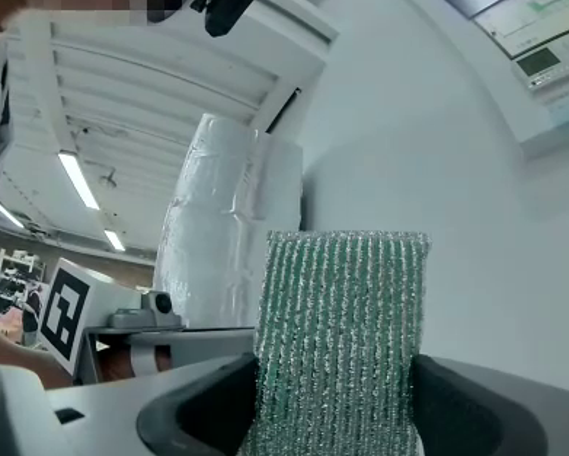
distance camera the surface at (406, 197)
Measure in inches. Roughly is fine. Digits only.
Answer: 17
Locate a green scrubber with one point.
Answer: (339, 354)
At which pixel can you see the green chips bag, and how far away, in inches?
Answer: no green chips bag in this image
